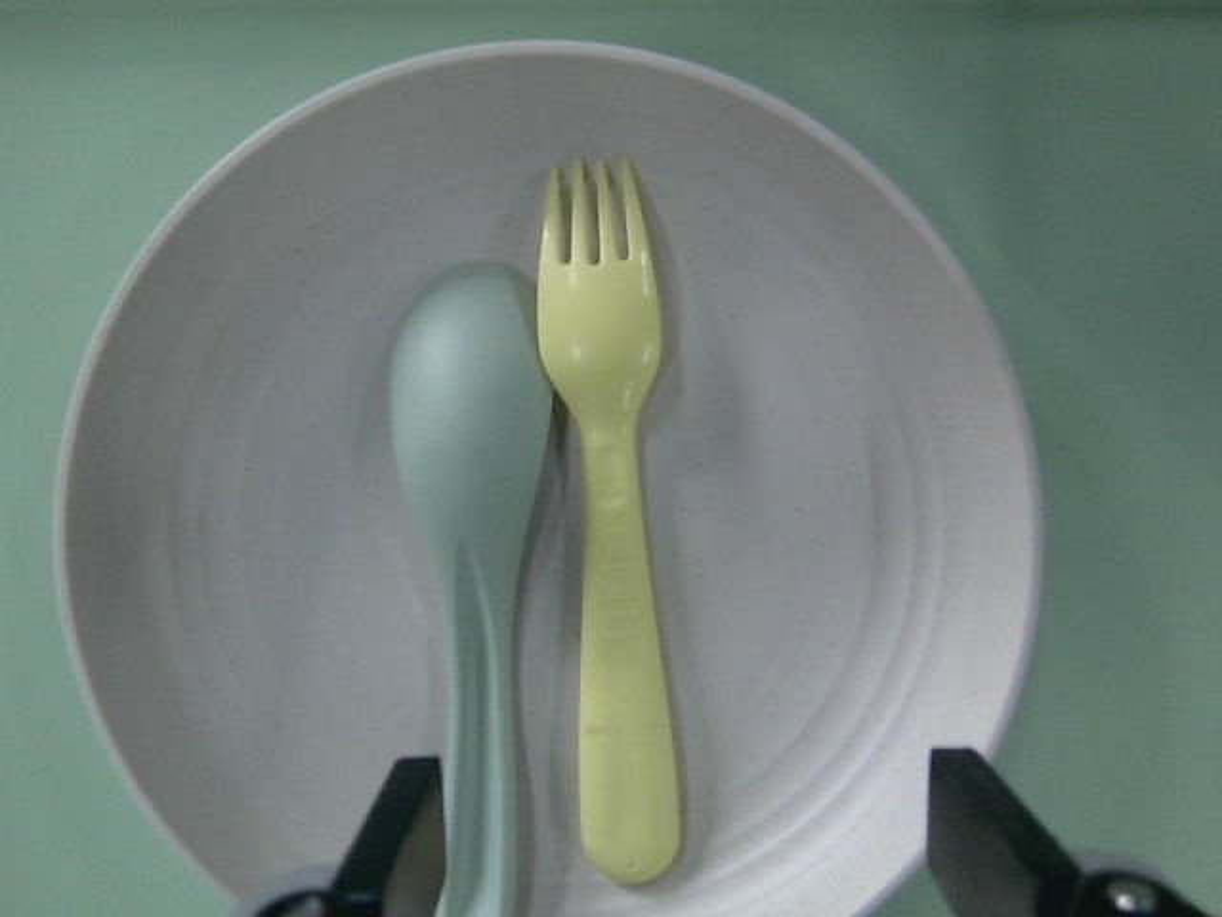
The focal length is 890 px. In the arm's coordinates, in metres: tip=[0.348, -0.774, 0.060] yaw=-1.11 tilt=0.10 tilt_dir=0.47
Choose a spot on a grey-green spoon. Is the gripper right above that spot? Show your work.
Grey-green spoon: at (468, 383)
Spot straight below the gripper: (669, 714)
Gap right in the image ≈ -0.042 m
Gap up in the image ≈ 0.075 m
Image right, in the arm's axes = (cos(yaw), sin(yaw)) = (cos(-1.11), sin(-1.11)) = (0.445, -0.896)
Image up, in the arm's axes = (-sin(yaw), cos(yaw)) = (0.896, 0.445)
Move = gap right × image right + gap up × image up = -0.042 × (0.445, -0.896) + 0.075 × (0.896, 0.445) = (0.049, 0.071) m
New position = tip + move = (0.348, -0.774) + (0.049, 0.071) = (0.397, -0.703) m
Length of the move = √(0.049² + 0.071²) = 0.086 m
Lined up (within 0.02 m)? 0.086 ≥ 0.02, so no
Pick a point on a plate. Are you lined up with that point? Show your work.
Plate: at (837, 467)
Spot straight below the gripper: (669, 714)
Gap right in the image ≈ 0.040 m
Gap up in the image ≈ 0.056 m
Image right, in the arm's axes = (cos(yaw), sin(yaw)) = (cos(-1.11), sin(-1.11)) = (0.445, -0.896)
Image up, in the arm's axes = (-sin(yaw), cos(yaw)) = (0.896, 0.445)
Move = gap right × image right + gap up × image up = 0.040 × (0.445, -0.896) + 0.056 × (0.896, 0.445) = (0.068, -0.011) m
New position = tip + move = (0.348, -0.774) + (0.068, -0.011) = (0.416, -0.785) m
Length of the move = √(0.068² + (-0.011)²) = 0.069 m
Lined up (within 0.02 m)? 0.069 ≥ 0.02, so no
